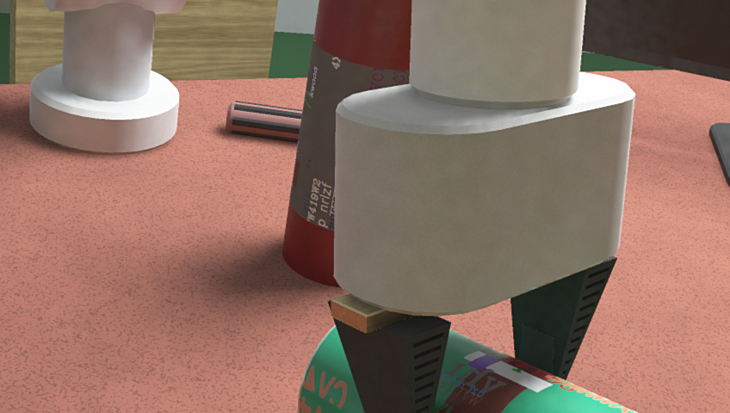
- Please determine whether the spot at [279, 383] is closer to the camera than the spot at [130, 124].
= yes
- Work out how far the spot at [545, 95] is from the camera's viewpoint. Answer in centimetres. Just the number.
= 30.3
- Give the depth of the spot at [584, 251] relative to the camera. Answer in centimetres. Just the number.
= 33.3
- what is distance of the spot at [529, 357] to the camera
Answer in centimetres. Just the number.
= 38.2
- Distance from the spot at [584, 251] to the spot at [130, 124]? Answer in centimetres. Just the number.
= 50.5
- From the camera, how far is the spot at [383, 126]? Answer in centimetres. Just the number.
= 28.8
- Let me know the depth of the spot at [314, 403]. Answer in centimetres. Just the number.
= 37.6
